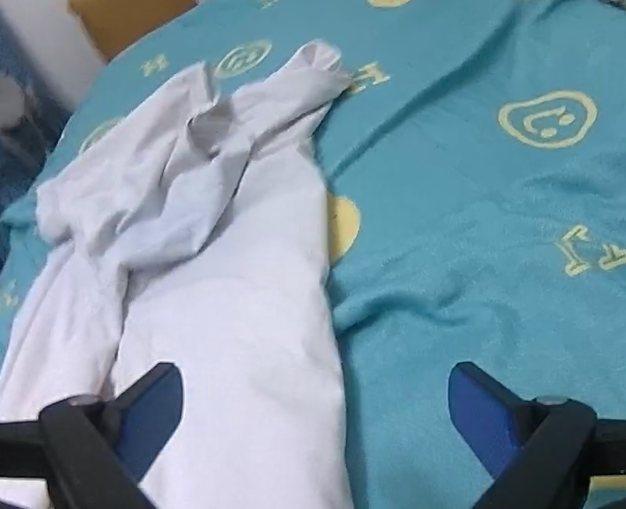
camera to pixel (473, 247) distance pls 12.2 in
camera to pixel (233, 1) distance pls 32.3 in
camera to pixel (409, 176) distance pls 15.3 in
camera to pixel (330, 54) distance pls 19.5 in
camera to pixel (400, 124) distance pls 17.3 in
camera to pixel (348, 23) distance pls 24.8 in
